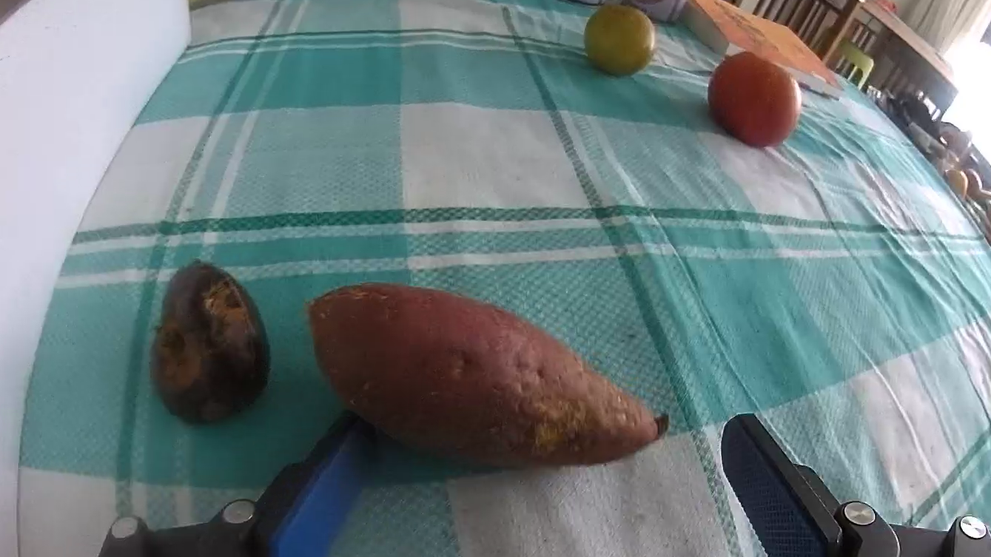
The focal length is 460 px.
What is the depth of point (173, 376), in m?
0.087
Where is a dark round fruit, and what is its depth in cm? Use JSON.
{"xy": [208, 359], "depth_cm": 8.9}
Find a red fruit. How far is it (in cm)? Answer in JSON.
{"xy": [755, 98], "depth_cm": 25.3}
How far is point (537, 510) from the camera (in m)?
0.113
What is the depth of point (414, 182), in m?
0.174
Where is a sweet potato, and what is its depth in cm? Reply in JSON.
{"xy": [454, 376], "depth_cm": 9.4}
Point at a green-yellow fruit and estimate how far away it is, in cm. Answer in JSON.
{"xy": [619, 35], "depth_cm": 25.9}
